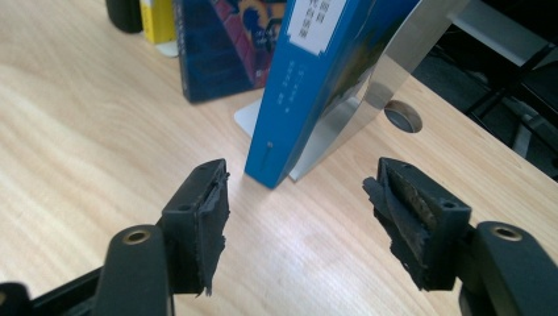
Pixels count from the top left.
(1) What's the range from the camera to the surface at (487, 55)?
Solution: around 173.0 centimeters
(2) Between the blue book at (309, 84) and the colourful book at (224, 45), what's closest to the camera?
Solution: the blue book
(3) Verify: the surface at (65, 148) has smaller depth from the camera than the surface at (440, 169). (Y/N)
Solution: Y
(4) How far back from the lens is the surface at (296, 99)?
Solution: around 15.3 centimeters
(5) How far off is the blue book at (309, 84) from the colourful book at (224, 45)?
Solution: around 12.0 centimeters
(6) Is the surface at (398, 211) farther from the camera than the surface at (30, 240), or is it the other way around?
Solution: the surface at (30, 240)
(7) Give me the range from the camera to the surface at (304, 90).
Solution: around 14.8 centimeters
